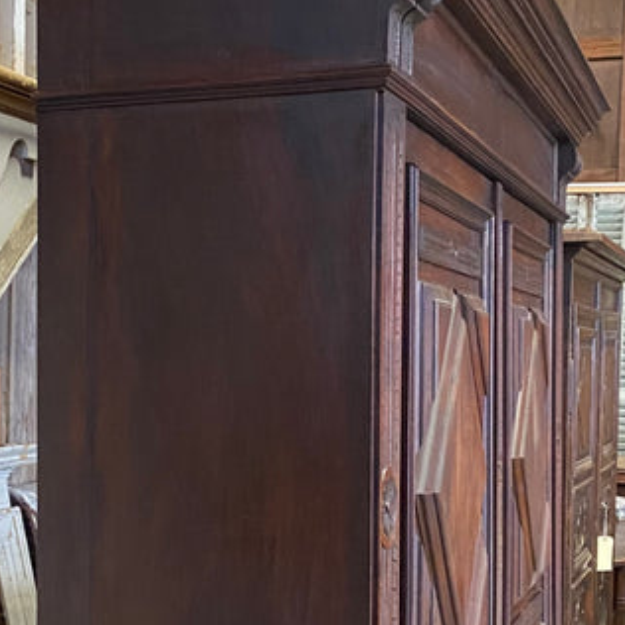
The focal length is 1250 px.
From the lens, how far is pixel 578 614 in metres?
3.75

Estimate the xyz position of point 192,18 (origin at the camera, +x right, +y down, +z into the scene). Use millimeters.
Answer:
(-103, -250, 1089)

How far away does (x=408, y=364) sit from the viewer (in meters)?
1.11

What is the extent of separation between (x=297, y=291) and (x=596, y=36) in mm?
7368

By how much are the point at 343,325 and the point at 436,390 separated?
207mm

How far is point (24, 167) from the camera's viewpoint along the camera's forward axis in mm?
1891

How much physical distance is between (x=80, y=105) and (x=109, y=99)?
0.10 feet

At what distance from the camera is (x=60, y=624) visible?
3.69ft

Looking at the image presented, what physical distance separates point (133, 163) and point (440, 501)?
44cm

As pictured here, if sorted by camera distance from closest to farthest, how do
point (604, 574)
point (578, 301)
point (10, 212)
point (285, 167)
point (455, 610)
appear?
point (285, 167) → point (455, 610) → point (10, 212) → point (578, 301) → point (604, 574)

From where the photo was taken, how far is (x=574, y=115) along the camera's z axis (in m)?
1.98

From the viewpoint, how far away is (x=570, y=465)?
258 cm

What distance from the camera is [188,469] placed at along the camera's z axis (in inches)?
42.9

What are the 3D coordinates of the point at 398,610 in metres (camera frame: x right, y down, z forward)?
(0.08, 0.27, 1.11)

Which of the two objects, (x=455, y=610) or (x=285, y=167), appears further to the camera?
(x=455, y=610)

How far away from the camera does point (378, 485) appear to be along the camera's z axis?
1.05 meters

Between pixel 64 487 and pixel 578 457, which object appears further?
pixel 578 457

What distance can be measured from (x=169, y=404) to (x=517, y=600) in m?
0.87

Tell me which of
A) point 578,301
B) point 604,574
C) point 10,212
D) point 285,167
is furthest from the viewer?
point 604,574

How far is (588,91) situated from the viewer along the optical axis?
1.95 metres

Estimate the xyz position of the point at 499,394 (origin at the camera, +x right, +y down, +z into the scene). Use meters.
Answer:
(0.23, 0.10, 1.57)

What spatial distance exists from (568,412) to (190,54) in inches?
59.9

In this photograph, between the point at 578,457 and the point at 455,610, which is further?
the point at 578,457
